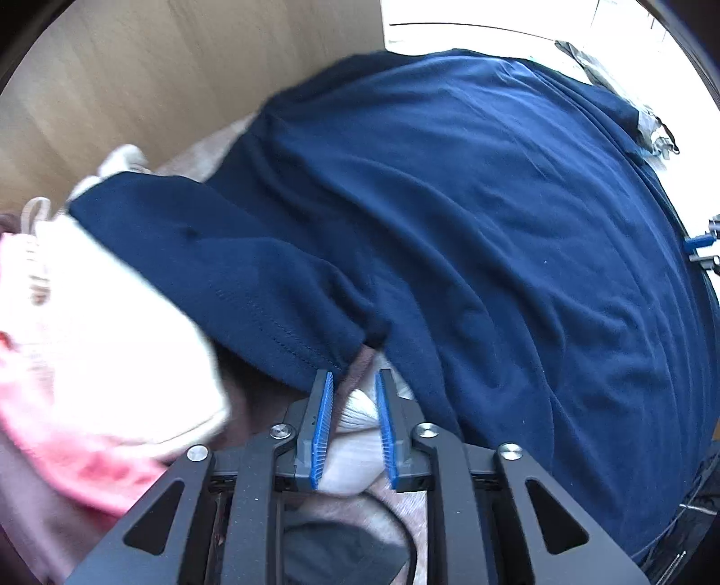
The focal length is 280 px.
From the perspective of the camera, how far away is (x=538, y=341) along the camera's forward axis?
5.76 inches

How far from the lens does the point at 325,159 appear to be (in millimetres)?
183

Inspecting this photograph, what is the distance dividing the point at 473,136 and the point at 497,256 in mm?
122

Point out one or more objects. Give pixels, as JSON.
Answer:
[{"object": "wooden panel", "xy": [158, 68]}]

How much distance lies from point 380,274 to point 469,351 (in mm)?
66

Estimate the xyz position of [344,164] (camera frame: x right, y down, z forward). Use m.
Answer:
(-0.008, -0.098, 0.180)

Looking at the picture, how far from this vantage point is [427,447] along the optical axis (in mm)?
69

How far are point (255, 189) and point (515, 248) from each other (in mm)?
191

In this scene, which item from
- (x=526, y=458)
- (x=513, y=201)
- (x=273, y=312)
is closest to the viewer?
(x=526, y=458)

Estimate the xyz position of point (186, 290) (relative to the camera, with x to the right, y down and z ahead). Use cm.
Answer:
(-7.9, -0.5, 11.2)

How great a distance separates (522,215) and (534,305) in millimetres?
71

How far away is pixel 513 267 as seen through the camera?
0.499 feet

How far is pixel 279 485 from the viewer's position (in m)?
0.061

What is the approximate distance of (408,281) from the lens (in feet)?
0.518

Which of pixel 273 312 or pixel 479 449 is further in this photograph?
pixel 273 312

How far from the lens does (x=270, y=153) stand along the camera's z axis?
193 millimetres

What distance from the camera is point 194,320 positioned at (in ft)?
0.366

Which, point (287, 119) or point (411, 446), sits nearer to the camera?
point (411, 446)
